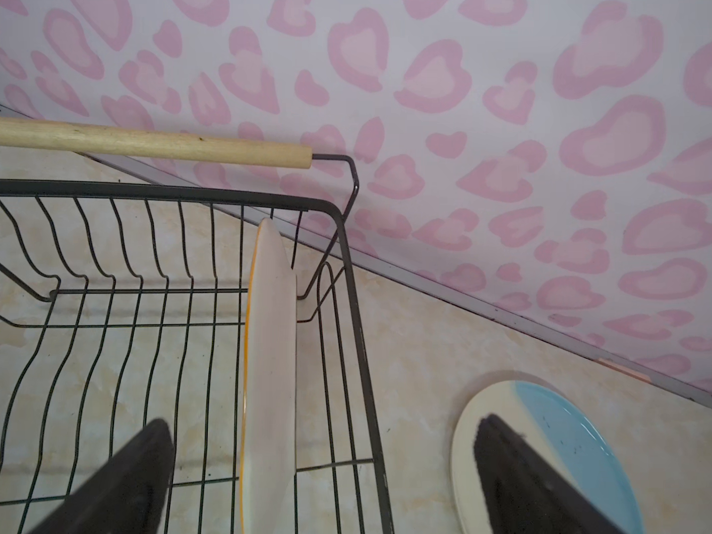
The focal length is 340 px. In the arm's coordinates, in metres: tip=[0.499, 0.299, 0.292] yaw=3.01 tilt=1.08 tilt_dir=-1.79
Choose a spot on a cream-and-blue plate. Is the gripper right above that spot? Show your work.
Cream-and-blue plate: pixel (574, 426)
Where the gripper would land: (267, 479)
Error right in the image ≈ 0.350 m
Error up in the image ≈ 0.048 m
Image right, in the arm's axes = (cos(yaw), sin(yaw)) = (cos(3.01), sin(3.01)) = (-0.991, 0.131)
Image up, in the arm's axes = (-sin(yaw), cos(yaw)) = (-0.131, -0.991)
Move = error right × image right + error up × image up = 0.350 × (-0.991, 0.131) + 0.048 × (-0.131, -0.991) = (-0.353, -0.002) m
Target = tip + move = (0.499, 0.299) + (-0.353, -0.002) = (0.146, 0.297) m
Distance to move = √((-0.353)² + (-0.002)²) = 0.353 m
Lined up (within 0.02 m)? 0.353 ≥ 0.02, so no
